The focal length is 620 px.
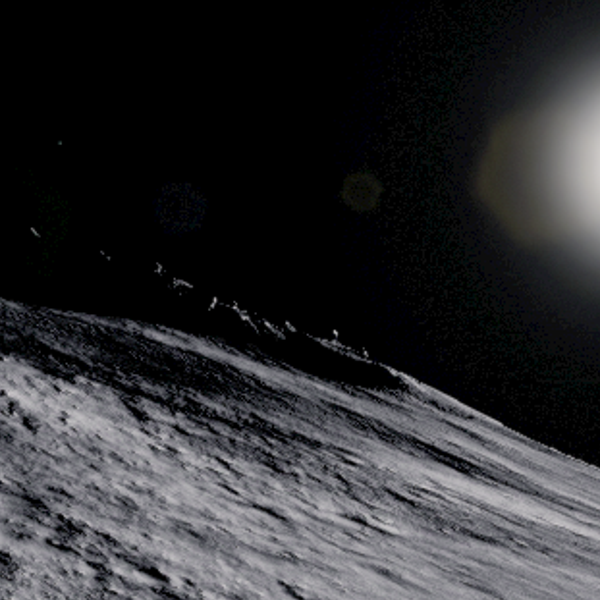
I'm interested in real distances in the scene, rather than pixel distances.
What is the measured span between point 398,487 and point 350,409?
23005 millimetres

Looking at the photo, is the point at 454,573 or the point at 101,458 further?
the point at 101,458

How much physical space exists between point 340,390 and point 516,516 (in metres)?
32.7

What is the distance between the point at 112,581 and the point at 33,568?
3.11ft

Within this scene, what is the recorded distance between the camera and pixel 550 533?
1009 inches

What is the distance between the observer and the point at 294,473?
2190cm

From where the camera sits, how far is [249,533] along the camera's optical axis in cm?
1269

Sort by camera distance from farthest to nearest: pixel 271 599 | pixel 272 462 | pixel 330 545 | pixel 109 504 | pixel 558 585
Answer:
pixel 272 462, pixel 558 585, pixel 330 545, pixel 109 504, pixel 271 599

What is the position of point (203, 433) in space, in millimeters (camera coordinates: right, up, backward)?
(-3818, -5007, -25220)

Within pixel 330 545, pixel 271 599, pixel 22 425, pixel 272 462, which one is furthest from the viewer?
pixel 272 462

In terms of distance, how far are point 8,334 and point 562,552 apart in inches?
1158

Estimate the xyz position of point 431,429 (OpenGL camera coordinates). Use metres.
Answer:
(10.87, -10.36, -54.48)

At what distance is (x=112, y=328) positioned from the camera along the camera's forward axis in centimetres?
4822

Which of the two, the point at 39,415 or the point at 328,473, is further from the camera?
the point at 328,473

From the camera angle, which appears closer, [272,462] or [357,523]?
[357,523]

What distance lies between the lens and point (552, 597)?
1451cm

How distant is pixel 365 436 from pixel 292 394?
26.0 ft

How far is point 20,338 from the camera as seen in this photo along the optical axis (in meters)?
35.7

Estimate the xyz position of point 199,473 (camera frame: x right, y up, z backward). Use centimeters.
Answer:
(-281, -465, -1804)

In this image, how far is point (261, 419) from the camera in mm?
33452

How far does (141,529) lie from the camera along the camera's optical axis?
35.5 ft

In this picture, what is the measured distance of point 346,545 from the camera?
1407 centimetres

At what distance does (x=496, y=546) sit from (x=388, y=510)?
314 centimetres
